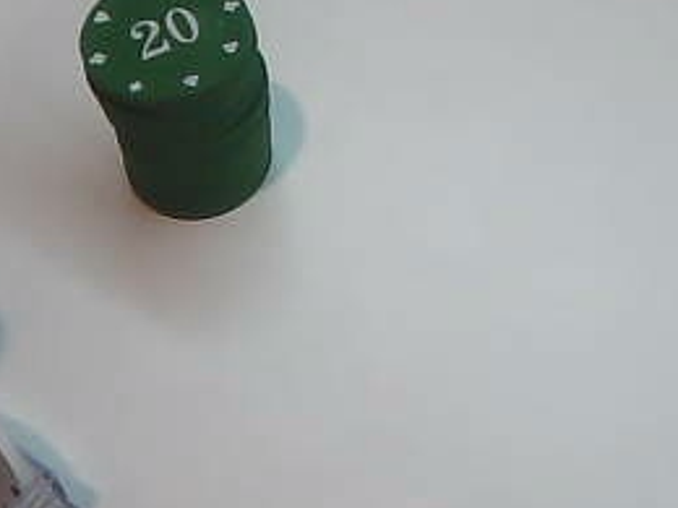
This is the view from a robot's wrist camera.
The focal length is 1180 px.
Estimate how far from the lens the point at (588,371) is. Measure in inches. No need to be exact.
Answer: 11
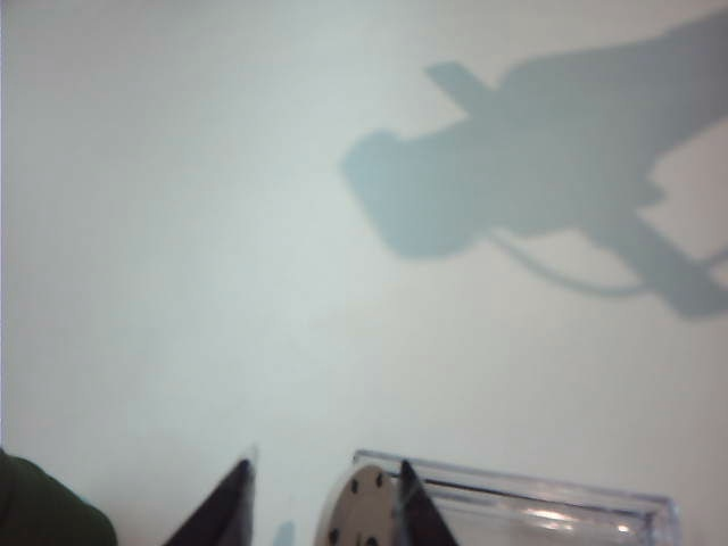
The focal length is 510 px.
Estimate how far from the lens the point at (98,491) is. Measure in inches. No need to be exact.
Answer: 6
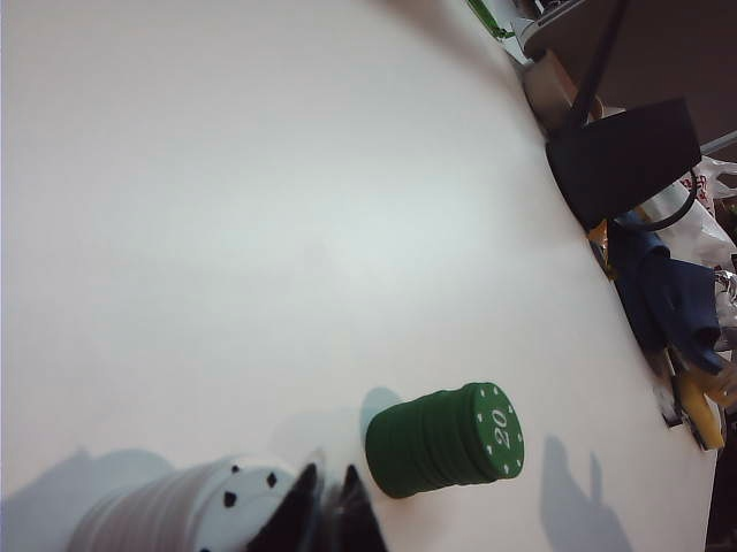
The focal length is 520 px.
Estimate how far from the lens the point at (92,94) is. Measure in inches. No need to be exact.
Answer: 7
